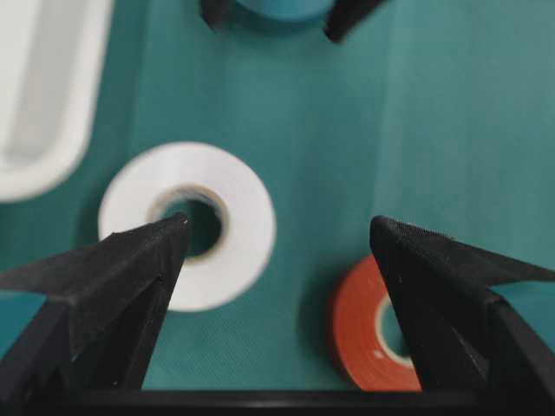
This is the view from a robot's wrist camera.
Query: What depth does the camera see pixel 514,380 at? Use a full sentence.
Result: The depth of pixel 514,380 is 8.3 cm.
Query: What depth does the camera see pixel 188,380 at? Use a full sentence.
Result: The depth of pixel 188,380 is 24.7 cm.
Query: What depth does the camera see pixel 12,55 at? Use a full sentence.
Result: The depth of pixel 12,55 is 26.1 cm.
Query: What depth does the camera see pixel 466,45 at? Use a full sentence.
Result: The depth of pixel 466,45 is 30.8 cm.
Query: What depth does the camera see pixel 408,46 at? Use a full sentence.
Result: The depth of pixel 408,46 is 30.2 cm.
